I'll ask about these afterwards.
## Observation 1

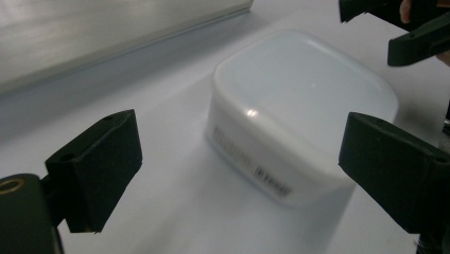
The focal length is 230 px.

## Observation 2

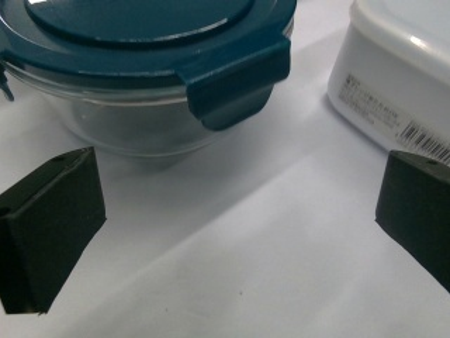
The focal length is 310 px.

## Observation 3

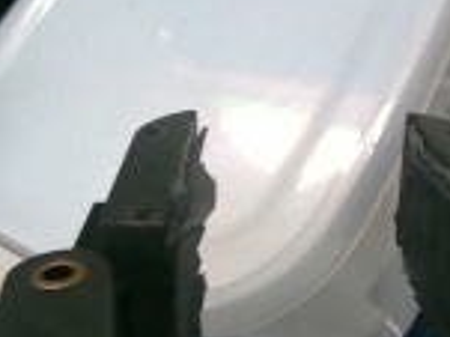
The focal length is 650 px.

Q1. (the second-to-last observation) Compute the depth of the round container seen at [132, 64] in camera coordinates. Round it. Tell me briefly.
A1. Somewhere near 11 centimetres.

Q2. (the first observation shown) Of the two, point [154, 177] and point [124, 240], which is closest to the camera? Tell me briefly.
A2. I'd say point [124, 240].

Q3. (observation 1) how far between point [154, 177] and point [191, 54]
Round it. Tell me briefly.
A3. Around 15 centimetres.

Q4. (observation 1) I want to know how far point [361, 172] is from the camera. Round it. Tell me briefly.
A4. About 9 centimetres.

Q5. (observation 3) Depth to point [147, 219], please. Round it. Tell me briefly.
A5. It's roughly 8 centimetres from the lens.

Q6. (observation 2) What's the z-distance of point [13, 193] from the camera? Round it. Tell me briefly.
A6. Roughly 7 centimetres from the viewpoint.

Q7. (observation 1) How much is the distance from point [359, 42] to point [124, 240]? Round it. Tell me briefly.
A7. Roughly 41 centimetres in a straight line.

